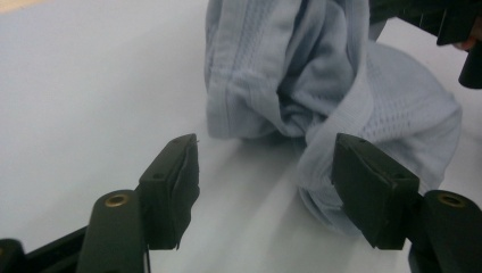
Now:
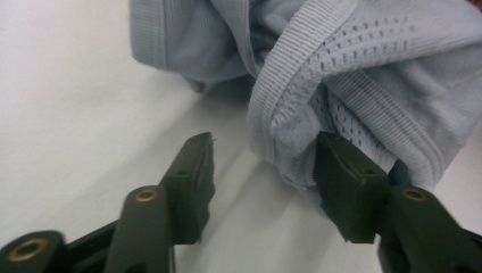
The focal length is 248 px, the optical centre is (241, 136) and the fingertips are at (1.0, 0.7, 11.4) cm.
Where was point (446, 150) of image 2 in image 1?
[431, 184]
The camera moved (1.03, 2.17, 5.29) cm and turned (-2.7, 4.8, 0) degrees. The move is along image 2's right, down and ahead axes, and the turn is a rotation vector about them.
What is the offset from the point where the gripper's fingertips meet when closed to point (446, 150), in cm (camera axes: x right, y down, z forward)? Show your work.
Match in image 1: (431, 184)
Lens distortion: small
With the camera's turn undone = (431, 184) rotated by (2.7, -4.8, 0) degrees = (399, 170)
Disparity in x = 399 - 446 = -47 px
Pixels from centre = 399 - 241 = 158 px
Depth = (focal length * move right - pixels from centre * move ahead) / disparity = (248 * 1.03 - 158 * 5.29) / (-47) = (255.44 - 835.82) / (-47) = -580.38 / (-47) = 12.3 cm
Right of the camera = (x - centre x) * depth / focal length = (446 - 241) * 12.3 / 248 = 10.2 cm
Down from the camera = (y - centre y) * depth / focal length = (150 - 136) * 12.3 / 248 = 0.7 cm
Offset = (right, down, depth) - fingertips = (10.2, 0.7, 12.3) - (1.0, 0.7, 11.4) = (9.2, 0.0, 0.9) cm
If I closed now, would that point be between the fingertips? no
